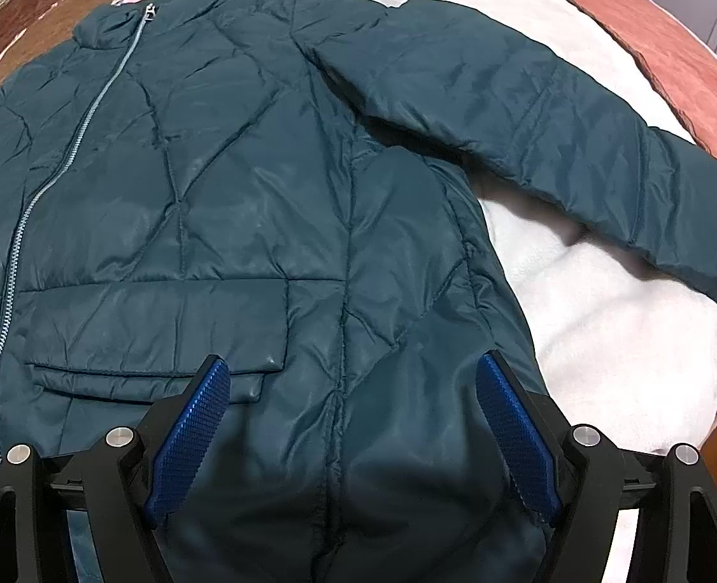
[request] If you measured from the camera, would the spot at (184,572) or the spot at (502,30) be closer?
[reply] the spot at (184,572)
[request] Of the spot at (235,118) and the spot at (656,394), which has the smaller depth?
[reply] the spot at (656,394)
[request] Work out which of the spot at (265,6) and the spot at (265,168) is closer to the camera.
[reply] the spot at (265,168)
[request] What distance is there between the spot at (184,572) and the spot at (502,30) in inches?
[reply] 14.7 in
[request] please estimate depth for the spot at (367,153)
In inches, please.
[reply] 7.9 in
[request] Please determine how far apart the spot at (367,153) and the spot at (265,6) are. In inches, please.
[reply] 9.1 in
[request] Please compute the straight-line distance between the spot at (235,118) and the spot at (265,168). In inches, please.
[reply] 1.9 in
